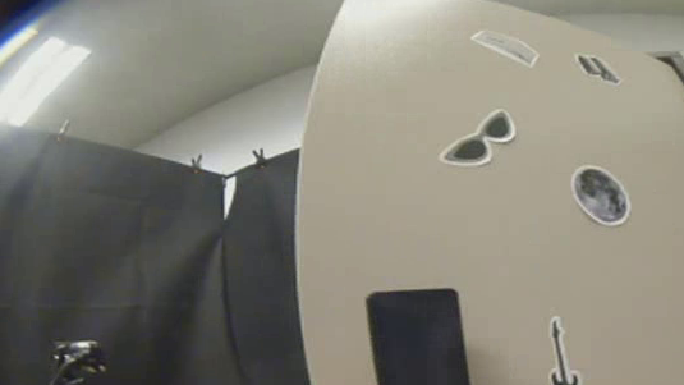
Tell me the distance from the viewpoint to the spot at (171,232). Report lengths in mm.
1103
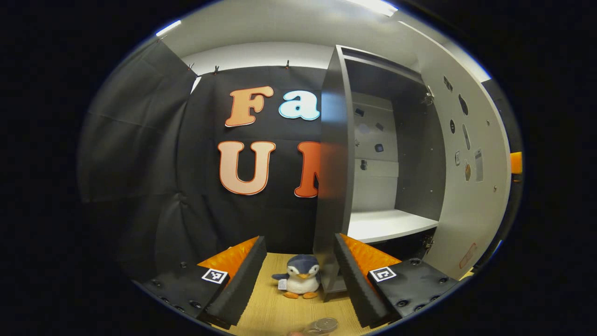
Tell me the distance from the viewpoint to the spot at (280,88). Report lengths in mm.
768
